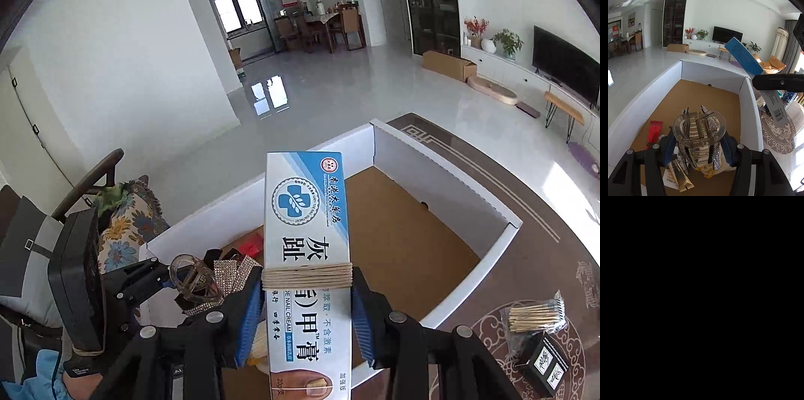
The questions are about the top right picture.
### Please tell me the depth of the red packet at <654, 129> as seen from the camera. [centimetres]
20.4 cm

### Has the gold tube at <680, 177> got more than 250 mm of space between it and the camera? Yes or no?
no

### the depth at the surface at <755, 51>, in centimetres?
237.1 cm

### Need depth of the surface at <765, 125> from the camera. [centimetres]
31.6 cm

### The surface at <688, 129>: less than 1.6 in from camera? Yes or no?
no

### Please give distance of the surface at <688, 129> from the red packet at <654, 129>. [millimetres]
172 mm

